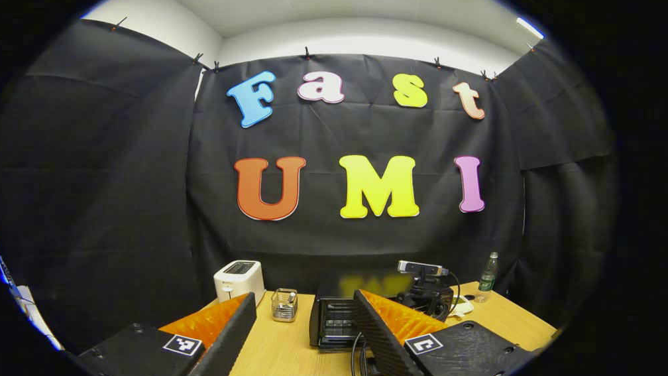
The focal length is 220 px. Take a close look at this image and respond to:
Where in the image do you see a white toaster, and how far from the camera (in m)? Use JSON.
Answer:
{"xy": [238, 280], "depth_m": 0.495}

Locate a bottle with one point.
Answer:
[487,277]

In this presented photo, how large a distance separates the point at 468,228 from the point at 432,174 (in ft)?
1.081

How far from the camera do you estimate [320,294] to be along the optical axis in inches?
15.58

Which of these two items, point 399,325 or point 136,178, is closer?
point 399,325

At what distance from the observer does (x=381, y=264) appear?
2.571 ft

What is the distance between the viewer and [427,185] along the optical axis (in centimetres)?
84.8

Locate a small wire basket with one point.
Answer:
(284,305)

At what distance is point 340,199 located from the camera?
0.828 metres

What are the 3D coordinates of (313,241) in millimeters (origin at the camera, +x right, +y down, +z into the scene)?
(-78, 232, 791)

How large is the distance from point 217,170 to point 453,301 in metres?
1.071

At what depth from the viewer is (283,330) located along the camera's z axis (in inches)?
17.50

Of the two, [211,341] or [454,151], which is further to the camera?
[454,151]

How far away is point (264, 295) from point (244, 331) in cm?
68.0

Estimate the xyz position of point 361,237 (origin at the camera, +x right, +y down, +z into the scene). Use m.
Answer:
(0.110, 0.214, 0.800)

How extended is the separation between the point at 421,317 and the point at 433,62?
149.8cm

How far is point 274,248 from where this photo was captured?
0.783m

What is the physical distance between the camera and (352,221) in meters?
0.812

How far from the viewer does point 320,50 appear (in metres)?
1.003

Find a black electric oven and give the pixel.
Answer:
(331, 317)

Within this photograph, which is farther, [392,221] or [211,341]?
[392,221]
